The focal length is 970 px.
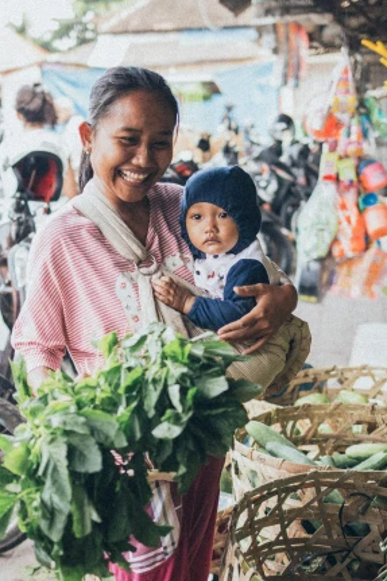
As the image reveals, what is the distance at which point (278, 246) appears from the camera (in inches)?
372

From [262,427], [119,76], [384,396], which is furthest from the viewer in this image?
[384,396]

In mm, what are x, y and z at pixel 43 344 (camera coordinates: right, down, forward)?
(-364, 131, 2332)

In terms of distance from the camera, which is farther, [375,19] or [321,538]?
[375,19]

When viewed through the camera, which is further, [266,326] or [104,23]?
[104,23]

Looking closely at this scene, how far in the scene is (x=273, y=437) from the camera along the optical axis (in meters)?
3.28

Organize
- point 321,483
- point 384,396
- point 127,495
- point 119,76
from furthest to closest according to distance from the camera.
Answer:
point 384,396 > point 321,483 > point 119,76 > point 127,495

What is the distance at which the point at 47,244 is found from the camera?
7.60 ft

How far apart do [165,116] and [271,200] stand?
708 centimetres

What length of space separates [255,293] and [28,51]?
4139 cm

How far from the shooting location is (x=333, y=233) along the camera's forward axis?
689cm

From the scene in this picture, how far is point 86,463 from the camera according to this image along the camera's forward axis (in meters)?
1.69

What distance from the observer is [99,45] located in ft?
72.2

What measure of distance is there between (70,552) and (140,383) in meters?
0.34

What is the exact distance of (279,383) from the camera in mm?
2719

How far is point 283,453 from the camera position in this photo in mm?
3155

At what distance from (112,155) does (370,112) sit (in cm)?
494

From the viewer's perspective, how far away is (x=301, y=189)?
9332 millimetres

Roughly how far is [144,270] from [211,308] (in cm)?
20

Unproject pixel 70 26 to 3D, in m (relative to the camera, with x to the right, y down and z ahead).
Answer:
(-6.45, -13.87, 50.94)

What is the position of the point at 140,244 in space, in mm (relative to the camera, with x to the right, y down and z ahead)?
(-129, -112, 2367)

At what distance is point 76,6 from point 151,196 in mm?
49517

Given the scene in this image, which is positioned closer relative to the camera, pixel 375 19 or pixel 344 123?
pixel 344 123
